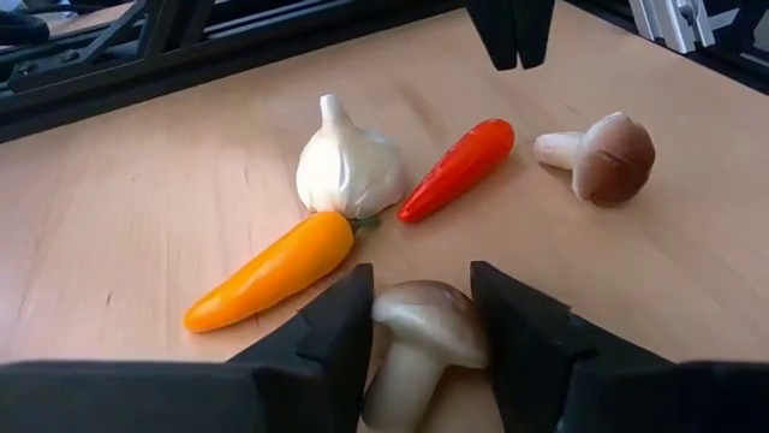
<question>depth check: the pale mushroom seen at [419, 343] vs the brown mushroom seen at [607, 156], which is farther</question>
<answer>The brown mushroom</answer>
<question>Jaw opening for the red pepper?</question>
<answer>1.5 centimeters</answer>
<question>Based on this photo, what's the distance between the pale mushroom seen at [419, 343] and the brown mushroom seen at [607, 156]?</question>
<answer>7.7 centimeters</answer>
